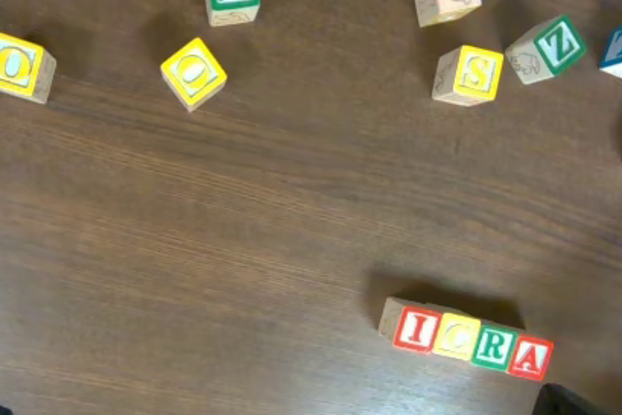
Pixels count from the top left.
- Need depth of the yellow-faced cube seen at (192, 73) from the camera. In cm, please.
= 30.2
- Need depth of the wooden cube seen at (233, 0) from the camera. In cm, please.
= 30.0
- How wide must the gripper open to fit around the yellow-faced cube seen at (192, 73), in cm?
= 3.2
